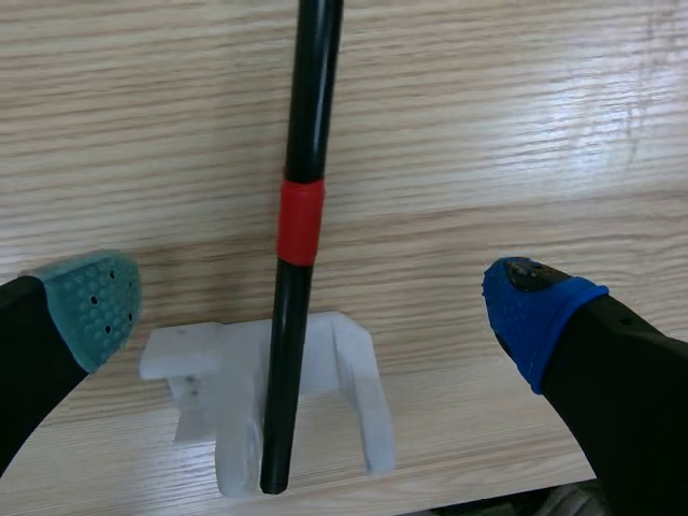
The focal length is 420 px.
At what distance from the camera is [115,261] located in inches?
3.99

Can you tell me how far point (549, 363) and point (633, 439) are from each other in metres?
0.03

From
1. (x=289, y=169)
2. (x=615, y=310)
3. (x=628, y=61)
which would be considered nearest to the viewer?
(x=615, y=310)

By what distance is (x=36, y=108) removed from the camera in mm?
128

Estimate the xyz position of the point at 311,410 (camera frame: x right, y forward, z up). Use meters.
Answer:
(-0.020, 0.210, -0.077)

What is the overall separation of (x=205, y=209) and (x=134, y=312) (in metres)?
0.05

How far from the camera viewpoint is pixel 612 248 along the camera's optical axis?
0.19 m

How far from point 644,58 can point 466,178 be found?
0.242ft

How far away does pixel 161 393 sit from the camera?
0.627ft

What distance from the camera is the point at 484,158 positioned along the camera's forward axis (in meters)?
0.16

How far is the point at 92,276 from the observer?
0.307 ft

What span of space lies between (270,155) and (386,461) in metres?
0.11

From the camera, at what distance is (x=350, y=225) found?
0.534ft

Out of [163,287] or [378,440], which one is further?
[163,287]

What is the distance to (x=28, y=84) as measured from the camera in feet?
0.41

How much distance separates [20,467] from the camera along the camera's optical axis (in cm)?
20.2

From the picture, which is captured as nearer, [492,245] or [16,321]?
[16,321]

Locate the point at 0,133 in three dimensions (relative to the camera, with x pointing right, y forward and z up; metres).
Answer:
(-0.110, 0.131, 0.038)

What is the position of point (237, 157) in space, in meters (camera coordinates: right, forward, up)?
(-0.039, 0.144, 0.034)

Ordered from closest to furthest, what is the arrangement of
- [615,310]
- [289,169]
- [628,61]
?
[615,310] < [289,169] < [628,61]

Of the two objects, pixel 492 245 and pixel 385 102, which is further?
pixel 492 245

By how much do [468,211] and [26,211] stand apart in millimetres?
160

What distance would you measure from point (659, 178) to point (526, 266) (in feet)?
0.39
